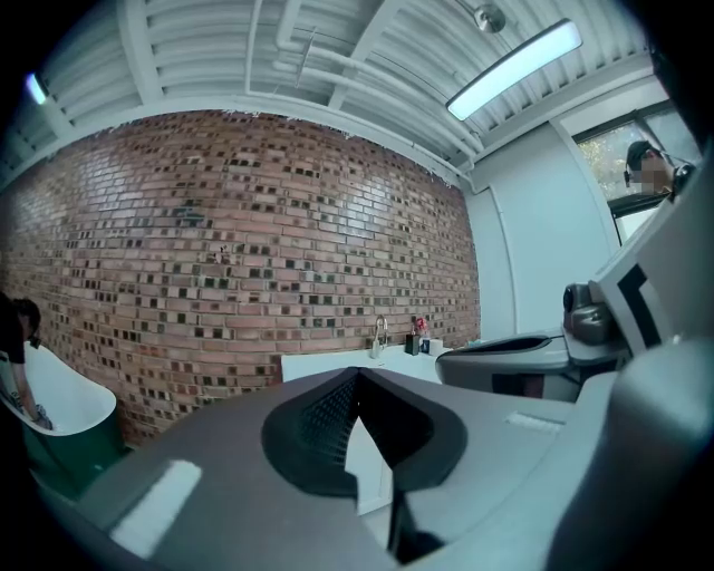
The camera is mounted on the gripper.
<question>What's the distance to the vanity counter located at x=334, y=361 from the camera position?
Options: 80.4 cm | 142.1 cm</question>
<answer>80.4 cm</answer>
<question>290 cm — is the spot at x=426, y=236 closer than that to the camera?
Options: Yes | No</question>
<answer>Yes</answer>
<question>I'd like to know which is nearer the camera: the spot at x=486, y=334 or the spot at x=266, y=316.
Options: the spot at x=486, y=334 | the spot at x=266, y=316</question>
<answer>the spot at x=266, y=316</answer>
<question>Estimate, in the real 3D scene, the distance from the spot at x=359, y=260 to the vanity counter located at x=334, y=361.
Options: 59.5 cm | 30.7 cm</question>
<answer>59.5 cm</answer>
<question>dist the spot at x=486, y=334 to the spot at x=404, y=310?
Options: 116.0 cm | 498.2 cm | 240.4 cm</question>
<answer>116.0 cm</answer>
